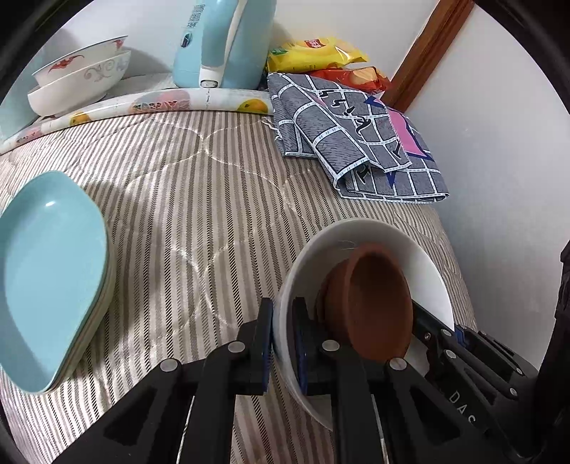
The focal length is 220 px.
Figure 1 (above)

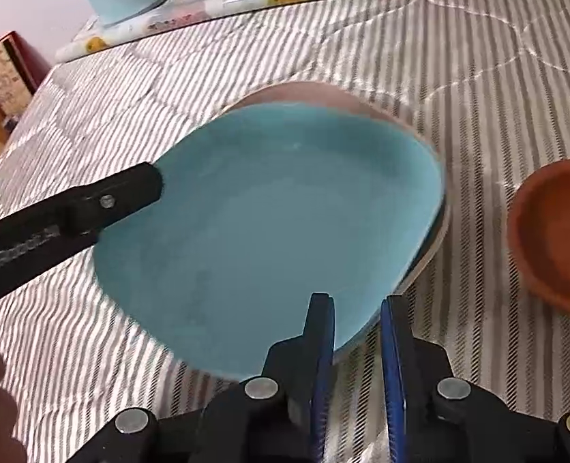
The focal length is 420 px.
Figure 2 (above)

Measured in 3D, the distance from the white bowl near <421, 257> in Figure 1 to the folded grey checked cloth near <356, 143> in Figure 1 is 11.9 centimetres.
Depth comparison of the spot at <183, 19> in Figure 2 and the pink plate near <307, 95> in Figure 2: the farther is the spot at <183, 19> in Figure 2.
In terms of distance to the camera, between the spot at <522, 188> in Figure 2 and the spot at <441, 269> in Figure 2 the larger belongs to the spot at <441, 269> in Figure 2.
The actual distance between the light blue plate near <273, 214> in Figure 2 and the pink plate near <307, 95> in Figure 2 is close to 6.6 centimetres.
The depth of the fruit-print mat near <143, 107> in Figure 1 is 18.9 centimetres.
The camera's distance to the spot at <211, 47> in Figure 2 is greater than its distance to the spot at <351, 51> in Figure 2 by 6.7 centimetres.
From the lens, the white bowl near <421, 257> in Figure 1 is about 12.8 centimetres away.
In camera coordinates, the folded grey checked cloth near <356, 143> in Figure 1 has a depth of 18.0 centimetres.
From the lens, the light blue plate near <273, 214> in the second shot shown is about 18.1 centimetres away.
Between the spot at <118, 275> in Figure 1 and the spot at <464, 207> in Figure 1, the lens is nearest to the spot at <118, 275> in Figure 1.
